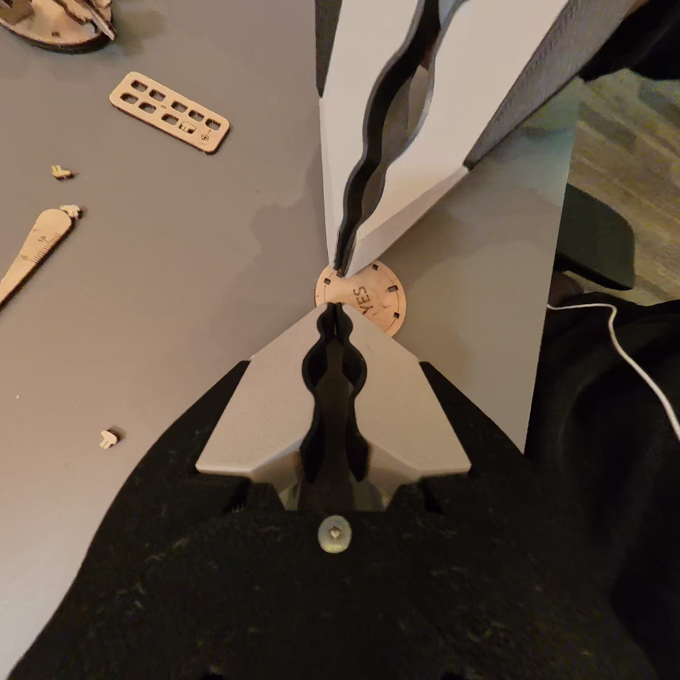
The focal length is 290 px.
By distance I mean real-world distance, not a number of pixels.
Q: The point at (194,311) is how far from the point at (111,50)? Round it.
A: Approximately 6 in.
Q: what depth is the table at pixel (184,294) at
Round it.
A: Approximately 5 in.
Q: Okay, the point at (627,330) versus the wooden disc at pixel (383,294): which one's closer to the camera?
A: The wooden disc at pixel (383,294).
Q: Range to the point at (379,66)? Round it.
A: Approximately 4 in.
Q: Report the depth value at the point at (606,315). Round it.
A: Approximately 9 in.
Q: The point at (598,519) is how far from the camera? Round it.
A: Approximately 6 in.
